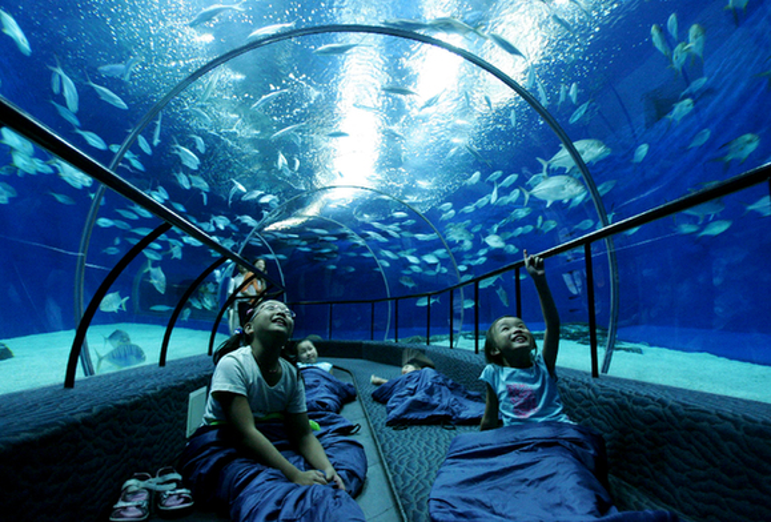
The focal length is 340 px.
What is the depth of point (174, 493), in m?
1.44
